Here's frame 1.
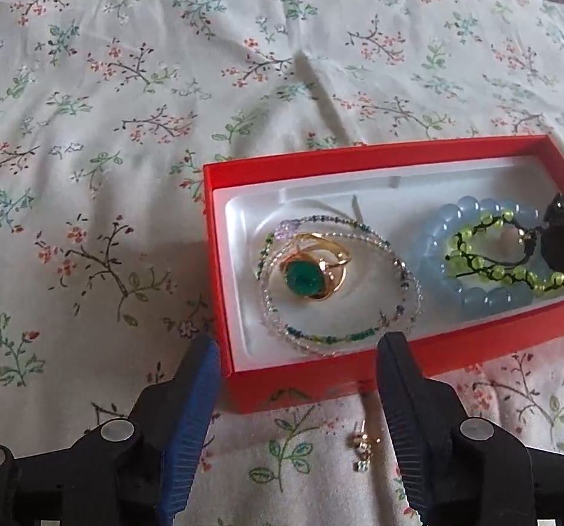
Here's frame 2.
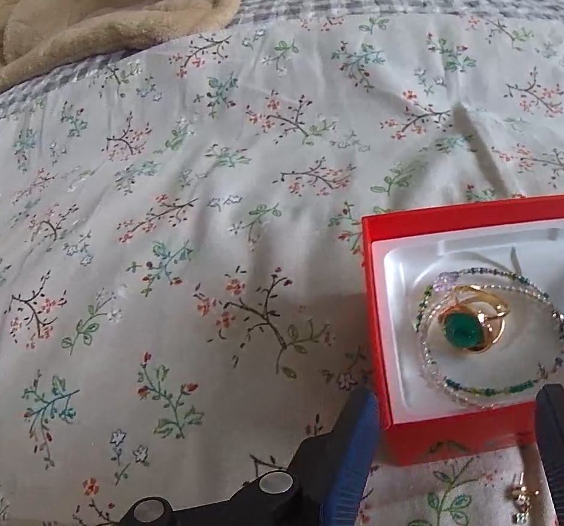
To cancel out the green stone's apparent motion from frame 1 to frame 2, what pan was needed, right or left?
right

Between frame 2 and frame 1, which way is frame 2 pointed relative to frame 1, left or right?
left

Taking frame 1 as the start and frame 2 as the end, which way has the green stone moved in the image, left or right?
right

